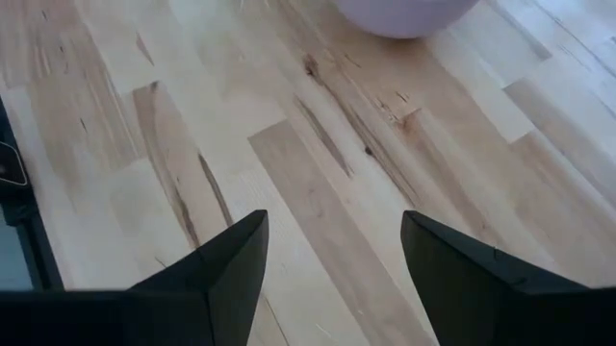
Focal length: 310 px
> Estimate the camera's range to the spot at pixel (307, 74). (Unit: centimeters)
32.7 centimeters
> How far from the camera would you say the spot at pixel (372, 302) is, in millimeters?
255 millimeters
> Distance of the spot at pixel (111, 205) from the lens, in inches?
10.7 inches
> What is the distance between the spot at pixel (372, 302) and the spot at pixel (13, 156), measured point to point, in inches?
12.8 inches
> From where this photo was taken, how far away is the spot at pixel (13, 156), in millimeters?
264 millimeters
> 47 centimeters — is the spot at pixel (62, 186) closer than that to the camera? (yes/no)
yes
